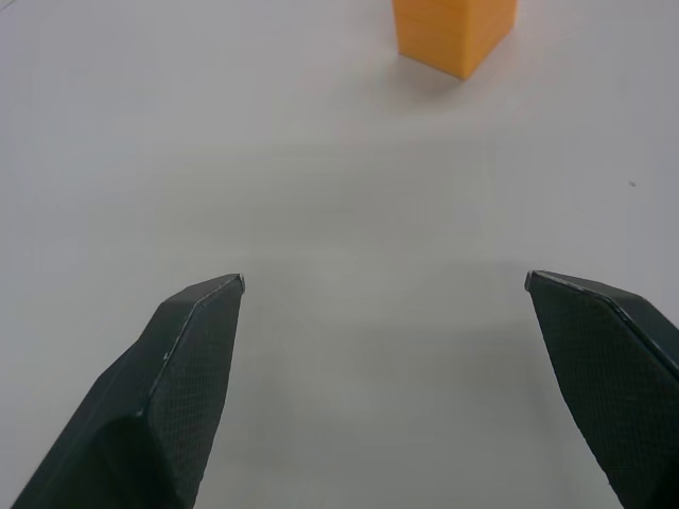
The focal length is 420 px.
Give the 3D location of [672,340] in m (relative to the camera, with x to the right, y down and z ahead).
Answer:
(0.050, 0.013, 0.062)

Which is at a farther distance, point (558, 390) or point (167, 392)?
point (558, 390)

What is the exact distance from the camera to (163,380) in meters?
0.060

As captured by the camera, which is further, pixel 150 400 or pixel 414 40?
pixel 414 40

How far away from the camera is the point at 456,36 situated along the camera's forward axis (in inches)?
5.58

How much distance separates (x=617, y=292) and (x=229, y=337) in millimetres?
77

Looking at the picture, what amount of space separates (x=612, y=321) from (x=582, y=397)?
1.7 cm

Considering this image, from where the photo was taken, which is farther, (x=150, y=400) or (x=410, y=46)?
(x=410, y=46)

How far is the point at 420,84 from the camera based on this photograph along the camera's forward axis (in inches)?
6.24

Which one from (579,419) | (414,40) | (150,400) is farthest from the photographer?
(414,40)

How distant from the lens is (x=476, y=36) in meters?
0.143

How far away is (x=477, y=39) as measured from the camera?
5.72 inches

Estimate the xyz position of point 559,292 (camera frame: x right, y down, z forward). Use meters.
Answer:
(0.046, 0.007, 0.086)

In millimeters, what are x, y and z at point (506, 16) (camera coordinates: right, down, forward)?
(61, -87, 150)

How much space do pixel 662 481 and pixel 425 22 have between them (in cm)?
14.3

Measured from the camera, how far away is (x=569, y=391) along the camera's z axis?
0.082 m

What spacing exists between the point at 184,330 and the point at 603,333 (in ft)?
0.232

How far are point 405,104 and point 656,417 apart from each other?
0.421ft

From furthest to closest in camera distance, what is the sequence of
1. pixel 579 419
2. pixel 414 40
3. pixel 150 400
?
pixel 414 40
pixel 579 419
pixel 150 400

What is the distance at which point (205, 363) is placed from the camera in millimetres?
74

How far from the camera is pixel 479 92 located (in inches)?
6.08

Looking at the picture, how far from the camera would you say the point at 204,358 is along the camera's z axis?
74mm
